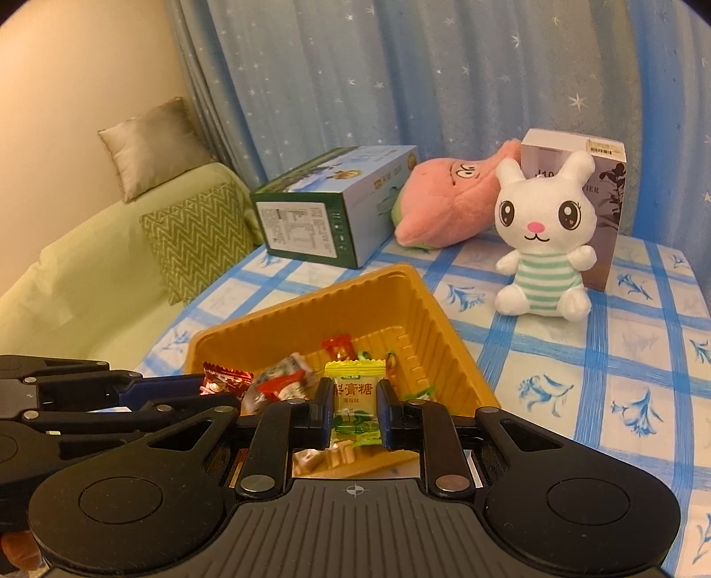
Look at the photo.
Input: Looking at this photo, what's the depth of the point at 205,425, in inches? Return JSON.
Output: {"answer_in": 3.2}
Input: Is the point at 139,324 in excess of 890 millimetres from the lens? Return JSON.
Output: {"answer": true}
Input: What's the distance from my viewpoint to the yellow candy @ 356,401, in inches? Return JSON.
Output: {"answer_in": 5.5}
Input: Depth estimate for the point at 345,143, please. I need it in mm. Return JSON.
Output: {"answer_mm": 846}
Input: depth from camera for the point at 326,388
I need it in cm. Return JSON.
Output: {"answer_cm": 12.1}
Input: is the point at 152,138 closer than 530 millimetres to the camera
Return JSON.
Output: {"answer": false}
